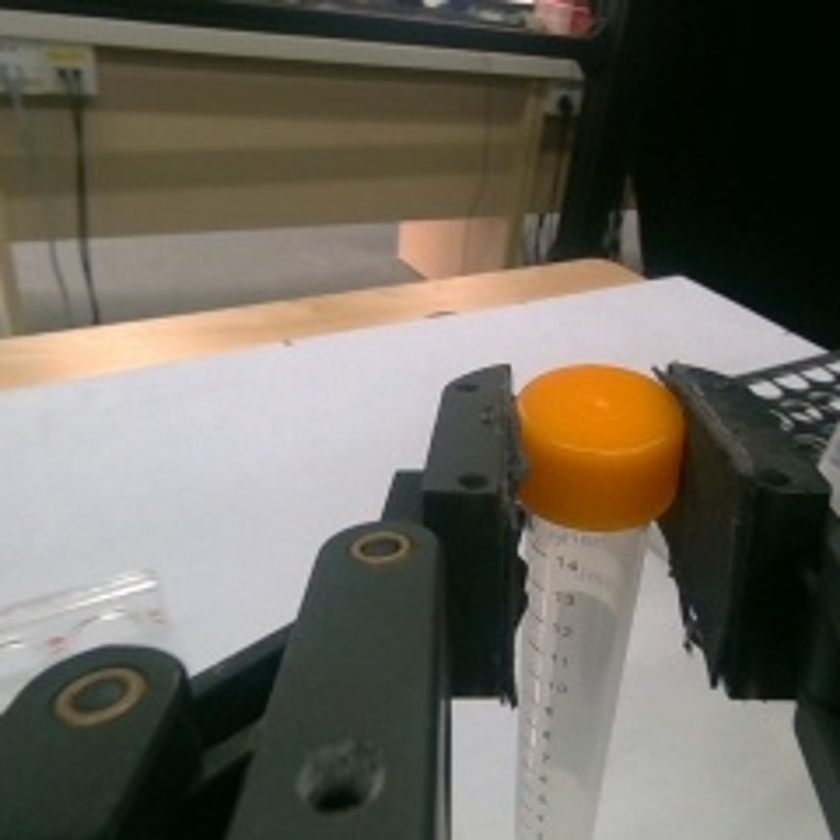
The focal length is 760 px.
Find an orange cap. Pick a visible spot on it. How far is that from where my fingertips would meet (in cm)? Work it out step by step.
Where the fingertips would meet: pixel (577, 433), depth ≈ 11.2 cm
Orange cap: pixel (600, 414), depth ≈ 9.6 cm
Ahead = object depth - fingertip depth = 9.6 - 11.2 = -1.6 cm
Right of the fingertips ≈ 0.2 cm
Down from the fingertips ≈ -0.3 cm
Distance = √(ahead² + right² + down²) = √((-1.6)² + 0.2² + (-0.3)²) = 1.6 cm
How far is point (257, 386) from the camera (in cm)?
44.6
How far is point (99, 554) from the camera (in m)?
0.318
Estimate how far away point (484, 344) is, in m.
0.539
